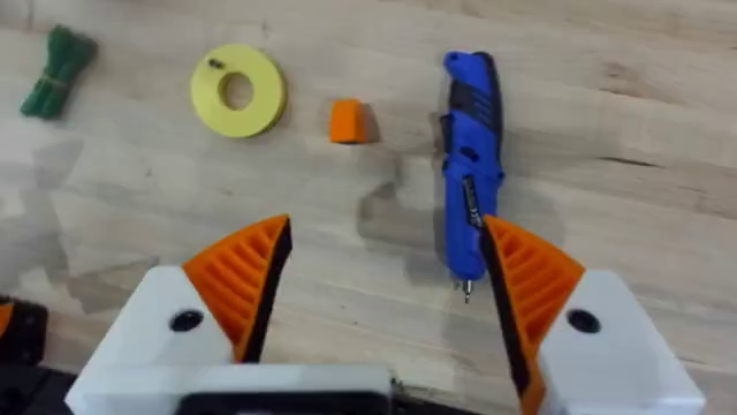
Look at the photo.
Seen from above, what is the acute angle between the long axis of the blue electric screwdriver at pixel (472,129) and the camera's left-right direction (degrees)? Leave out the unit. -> 87
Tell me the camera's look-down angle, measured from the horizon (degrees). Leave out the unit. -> 81
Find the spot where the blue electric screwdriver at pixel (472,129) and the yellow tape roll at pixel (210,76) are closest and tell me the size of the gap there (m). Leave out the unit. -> 0.149
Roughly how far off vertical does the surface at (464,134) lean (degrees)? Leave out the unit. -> 73
